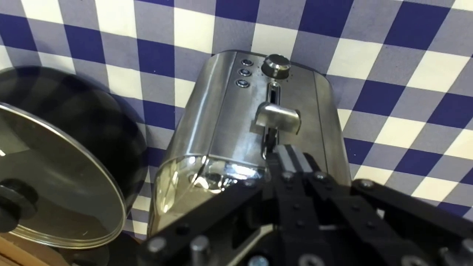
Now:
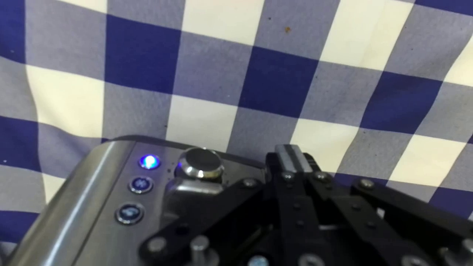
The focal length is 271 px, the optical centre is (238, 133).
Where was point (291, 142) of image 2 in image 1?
[334, 56]
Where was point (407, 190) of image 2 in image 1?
[420, 94]
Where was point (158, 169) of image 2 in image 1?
[252, 66]
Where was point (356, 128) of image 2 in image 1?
[381, 45]
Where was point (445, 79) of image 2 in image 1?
[453, 6]
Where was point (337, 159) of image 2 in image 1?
[367, 69]
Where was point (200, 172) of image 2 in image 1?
[277, 66]
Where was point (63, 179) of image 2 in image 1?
[186, 82]
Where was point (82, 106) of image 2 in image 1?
[201, 33]
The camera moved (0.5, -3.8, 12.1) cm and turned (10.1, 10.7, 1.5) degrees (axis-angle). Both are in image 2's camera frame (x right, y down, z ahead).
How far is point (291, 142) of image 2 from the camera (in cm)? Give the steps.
In image 1: (334, 56)
Lens distortion: small
Corrected for the turn = (334, 56) rotated by (-10.1, -10.7, -1.5) degrees = (276, 106)
Parallax in y = 106 - 142 = -36 px
Pixels from centre = 106 - 133 = -27 px
Depth = (focal length × move down - pixels from centre × move ahead) / parallax = (271 × (-3.8) - (-27) × 12.1) / (-36) = (-1029.8 - (-326.7)) / (-36) = -703.1 / (-36) = 19.5 cm
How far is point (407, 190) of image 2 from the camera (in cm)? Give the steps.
In image 1: (420, 94)
Lens distortion: small
Corrected for the turn = (420, 94) rotated by (-10.1, -10.7, -1.5) degrees = (352, 140)
Parallax in x = 352 - 407 = -55 px
Pixels from centre = 352 - 238 = 114 px
Depth = (focal length × move right - pixels from centre × move ahead) / parallax = (271 × 0.5 - 114 × 12.1) / (-55) = (135.5 - 1379.4) / (-55) = -1243.9 / (-55) = 22.6 cm
